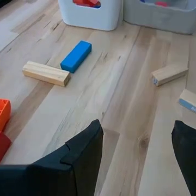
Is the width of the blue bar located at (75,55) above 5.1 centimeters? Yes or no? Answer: No
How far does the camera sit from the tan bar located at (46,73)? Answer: 29.2 centimeters from the camera.
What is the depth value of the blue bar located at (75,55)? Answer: The depth is 32.4 centimeters.
